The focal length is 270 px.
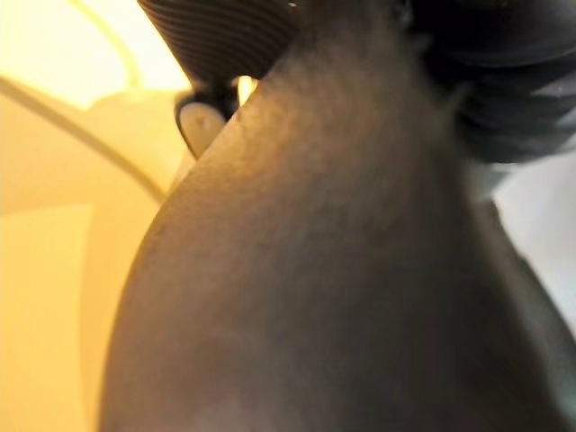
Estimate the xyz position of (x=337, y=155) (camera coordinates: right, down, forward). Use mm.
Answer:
(7, -12, 45)

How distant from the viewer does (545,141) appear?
5.1cm

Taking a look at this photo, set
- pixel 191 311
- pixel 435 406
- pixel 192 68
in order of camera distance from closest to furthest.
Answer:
1. pixel 435 406
2. pixel 191 311
3. pixel 192 68

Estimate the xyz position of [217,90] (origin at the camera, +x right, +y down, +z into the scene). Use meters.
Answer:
(-0.024, -0.041, 0.082)

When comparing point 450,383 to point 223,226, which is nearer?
point 450,383

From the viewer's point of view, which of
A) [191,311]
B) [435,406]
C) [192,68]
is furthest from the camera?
[192,68]

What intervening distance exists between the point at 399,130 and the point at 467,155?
0.016m

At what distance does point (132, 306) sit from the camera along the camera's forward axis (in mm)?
62

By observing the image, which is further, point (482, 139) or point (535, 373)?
point (482, 139)

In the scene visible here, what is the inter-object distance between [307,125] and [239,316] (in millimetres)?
35

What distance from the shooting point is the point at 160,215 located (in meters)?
0.073

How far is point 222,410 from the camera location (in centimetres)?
4.0

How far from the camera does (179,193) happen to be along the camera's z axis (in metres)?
0.068

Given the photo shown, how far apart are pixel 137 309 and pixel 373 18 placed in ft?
0.245

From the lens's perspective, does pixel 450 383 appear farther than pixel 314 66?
No

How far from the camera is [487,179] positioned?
53 mm

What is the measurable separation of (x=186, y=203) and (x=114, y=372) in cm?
4.1

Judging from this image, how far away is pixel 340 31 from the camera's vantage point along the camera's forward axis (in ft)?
0.163

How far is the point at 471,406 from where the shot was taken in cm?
3.0

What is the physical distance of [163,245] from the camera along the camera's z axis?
0.209 ft

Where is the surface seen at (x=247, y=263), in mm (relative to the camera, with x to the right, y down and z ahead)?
(-8, 7, 47)

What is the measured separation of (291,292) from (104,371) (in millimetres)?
57

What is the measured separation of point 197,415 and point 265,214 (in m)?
0.034
